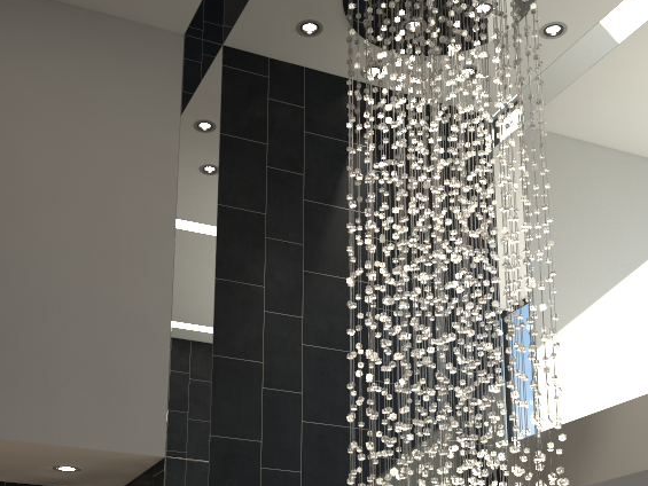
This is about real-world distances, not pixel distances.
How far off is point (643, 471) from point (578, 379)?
4.79 feet

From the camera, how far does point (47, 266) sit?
249 inches

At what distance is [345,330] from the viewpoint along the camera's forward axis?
7.12m

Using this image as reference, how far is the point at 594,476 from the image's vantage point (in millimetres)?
6845

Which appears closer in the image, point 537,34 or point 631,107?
point 537,34

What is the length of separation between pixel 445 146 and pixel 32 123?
325 centimetres

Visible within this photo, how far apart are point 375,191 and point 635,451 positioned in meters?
2.68

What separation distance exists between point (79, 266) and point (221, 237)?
3.44 feet

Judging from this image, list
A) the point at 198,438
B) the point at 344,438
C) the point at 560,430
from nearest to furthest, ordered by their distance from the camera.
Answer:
the point at 198,438 < the point at 344,438 < the point at 560,430

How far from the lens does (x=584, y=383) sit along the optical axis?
7.89 m

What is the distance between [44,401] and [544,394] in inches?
151

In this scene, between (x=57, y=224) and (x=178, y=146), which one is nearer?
(x=57, y=224)

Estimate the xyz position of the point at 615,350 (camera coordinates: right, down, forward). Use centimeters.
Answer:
(235, 88, 816)

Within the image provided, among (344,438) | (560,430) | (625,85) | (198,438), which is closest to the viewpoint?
(198,438)

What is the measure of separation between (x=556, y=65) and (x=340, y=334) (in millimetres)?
2658

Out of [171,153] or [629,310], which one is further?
[629,310]

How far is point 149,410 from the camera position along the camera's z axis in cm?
624

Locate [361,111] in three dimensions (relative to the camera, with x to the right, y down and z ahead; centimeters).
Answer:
(28, -98, 796)

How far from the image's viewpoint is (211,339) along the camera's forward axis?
21.7ft

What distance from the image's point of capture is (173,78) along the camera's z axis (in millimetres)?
7321

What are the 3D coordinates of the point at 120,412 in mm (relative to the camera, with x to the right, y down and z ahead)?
(-1289, 1061, 6148)

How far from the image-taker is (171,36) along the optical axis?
7.45 m

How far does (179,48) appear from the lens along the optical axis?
7444mm
